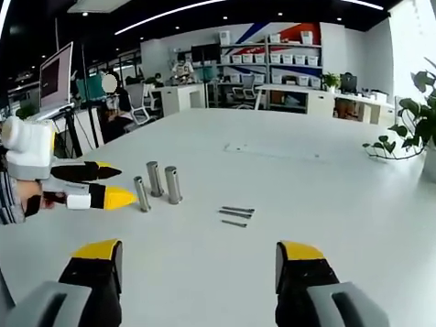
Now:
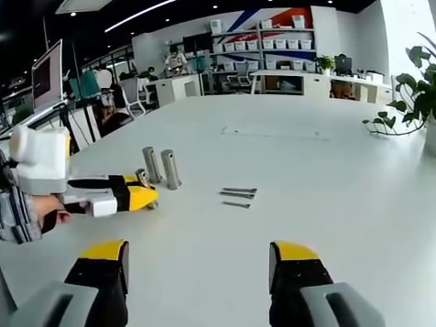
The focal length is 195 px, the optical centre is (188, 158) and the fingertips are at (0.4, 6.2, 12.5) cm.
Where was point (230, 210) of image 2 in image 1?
[228, 228]
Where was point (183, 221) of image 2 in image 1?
[182, 236]
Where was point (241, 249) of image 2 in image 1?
[236, 266]
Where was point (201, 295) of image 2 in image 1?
[196, 306]
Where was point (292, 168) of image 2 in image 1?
[290, 190]
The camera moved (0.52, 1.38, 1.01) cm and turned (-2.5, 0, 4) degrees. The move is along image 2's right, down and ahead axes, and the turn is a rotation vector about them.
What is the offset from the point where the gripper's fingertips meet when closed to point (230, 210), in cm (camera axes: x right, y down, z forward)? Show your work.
Same point in image 1: (228, 228)
Lens distortion: small
With the camera's turn undone = (228, 228) rotated by (2.5, 0, -4) degrees = (232, 216)
Parallax in y = 216 − 210 = 6 px, too small to triangulate
Depth ≈ 25.7 cm
Right of the camera ≈ 5.8 cm
Down from the camera ≈ 7.1 cm
From the fingertips = (right, down, depth) − fingertips = (5.8, 7.1, 25.7) − (0.4, 6.2, 12.5) = (5.4, 0.9, 13.2) cm
If I closed now, would that point be between the fingertips? no
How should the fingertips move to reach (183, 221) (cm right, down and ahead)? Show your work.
Same point in image 1: (182, 236)
Lens distortion: small
With the camera's turn undone = (182, 236) rotated by (2.5, 0, -4) degrees = (187, 227)
Parallax in y = 227 − 221 = 6 px, too small to triangulate
Depth ≈ 25.4 cm
Right of the camera ≈ -0.7 cm
Down from the camera ≈ 8.5 cm
From the fingertips = (right, down, depth) − fingertips = (-0.7, 8.5, 25.4) − (0.4, 6.2, 12.5) = (-1.1, 2.3, 12.9) cm
If I closed now, would that point be between the fingertips? no
